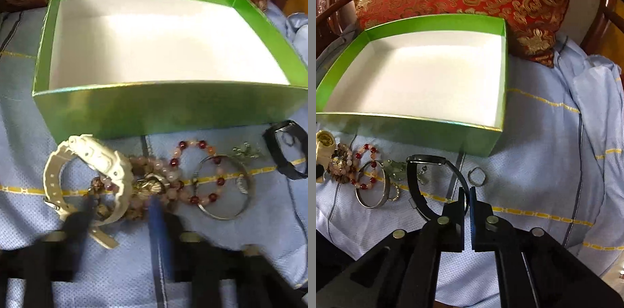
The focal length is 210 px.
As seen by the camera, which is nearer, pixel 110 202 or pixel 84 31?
pixel 110 202

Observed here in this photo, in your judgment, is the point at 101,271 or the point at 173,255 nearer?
the point at 173,255

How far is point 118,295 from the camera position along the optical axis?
12.8cm

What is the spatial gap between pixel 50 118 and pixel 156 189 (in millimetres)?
93

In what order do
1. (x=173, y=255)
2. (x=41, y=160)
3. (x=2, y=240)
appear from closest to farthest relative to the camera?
(x=173, y=255) < (x=2, y=240) < (x=41, y=160)

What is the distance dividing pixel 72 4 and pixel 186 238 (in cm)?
29.5

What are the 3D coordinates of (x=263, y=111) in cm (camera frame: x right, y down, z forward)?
(11.5, -4.2, 19.1)

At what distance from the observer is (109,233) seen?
0.483ft

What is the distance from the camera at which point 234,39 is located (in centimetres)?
26.6

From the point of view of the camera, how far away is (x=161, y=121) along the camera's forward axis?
169 millimetres

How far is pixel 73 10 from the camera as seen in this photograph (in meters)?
0.22

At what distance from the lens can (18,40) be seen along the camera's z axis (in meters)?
0.20

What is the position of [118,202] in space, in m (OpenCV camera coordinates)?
(-0.022, 0.031, 0.128)

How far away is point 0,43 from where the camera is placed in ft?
0.60

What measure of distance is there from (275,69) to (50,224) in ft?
1.03

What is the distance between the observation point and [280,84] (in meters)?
0.15

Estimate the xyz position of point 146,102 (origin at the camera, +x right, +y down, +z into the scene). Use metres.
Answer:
(-0.005, -0.035, 0.138)

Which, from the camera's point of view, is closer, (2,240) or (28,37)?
(2,240)

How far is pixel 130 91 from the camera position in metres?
0.12

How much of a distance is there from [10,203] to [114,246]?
0.09 m

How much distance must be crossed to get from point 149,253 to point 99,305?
0.06 m

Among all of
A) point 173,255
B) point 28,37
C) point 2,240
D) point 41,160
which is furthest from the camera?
point 28,37

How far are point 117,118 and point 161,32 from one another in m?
0.17
